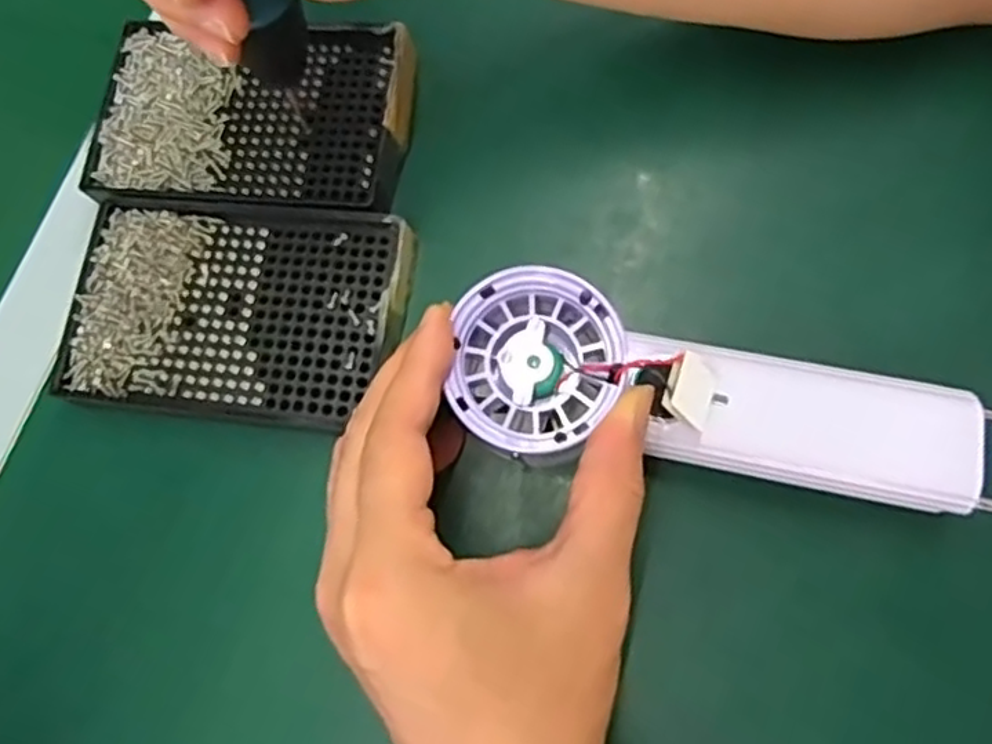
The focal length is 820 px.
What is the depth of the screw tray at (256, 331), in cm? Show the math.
Edges: (74, 290), (401, 329)
Actual size ~ 13.6 cm
Apparent size = sqrt((401 - 74)**2 + (329 - 290)**2) = 329 px
Distance = focal length * actual size / apparent size = 820 * 13.6 / 329 = 33.9 cm
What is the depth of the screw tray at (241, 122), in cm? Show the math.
Edges: (100, 107), (412, 122)
Actual size ~ 13.8 cm
Apparent size = sqrt((412 - 100)**2 + (122 - 107)**2) = 312 px
Distance = focal length * actual size / apparent size = 820 * 13.8 / 312 = 36.3 cm
